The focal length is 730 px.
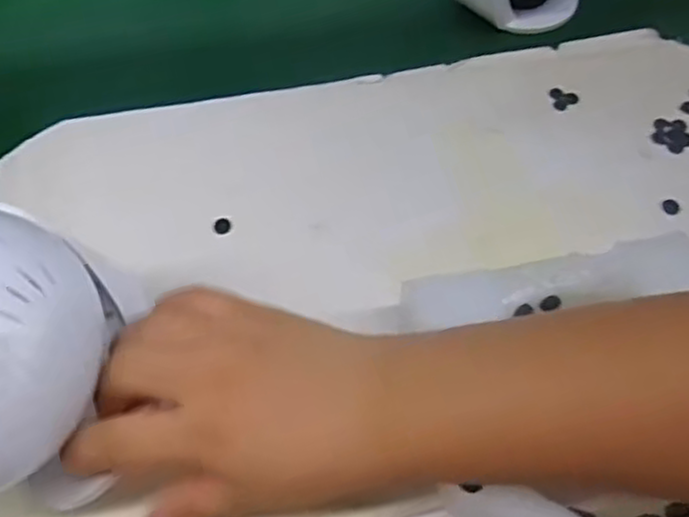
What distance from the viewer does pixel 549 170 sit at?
1.492 ft

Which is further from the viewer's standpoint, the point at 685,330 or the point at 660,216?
the point at 660,216

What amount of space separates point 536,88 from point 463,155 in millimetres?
72

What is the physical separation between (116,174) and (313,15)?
2.427 feet

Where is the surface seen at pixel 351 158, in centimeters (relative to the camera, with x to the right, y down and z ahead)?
(0.4, -6.2, 44.2)

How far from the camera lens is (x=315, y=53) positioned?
43.37 inches

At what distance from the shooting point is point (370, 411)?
0.29m

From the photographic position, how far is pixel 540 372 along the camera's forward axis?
0.30 m

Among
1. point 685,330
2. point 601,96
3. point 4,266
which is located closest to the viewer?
point 4,266

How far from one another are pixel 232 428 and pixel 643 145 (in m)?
0.32

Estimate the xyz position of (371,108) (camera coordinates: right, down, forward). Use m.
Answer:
(0.017, -0.097, 0.459)

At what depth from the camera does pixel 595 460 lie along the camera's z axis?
29.0cm

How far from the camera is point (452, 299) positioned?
14.14 inches

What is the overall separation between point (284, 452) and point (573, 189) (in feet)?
0.85

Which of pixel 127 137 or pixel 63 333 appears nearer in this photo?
pixel 63 333

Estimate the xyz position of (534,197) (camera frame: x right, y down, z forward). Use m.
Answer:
(0.116, -0.039, 0.452)

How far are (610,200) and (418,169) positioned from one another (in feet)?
0.38

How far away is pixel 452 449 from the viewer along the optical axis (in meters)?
0.29

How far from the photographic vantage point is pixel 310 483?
287mm

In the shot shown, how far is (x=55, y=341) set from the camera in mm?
263

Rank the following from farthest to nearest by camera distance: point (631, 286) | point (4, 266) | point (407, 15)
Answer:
point (407, 15), point (631, 286), point (4, 266)

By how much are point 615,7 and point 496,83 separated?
1002 mm

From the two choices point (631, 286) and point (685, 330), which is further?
point (631, 286)
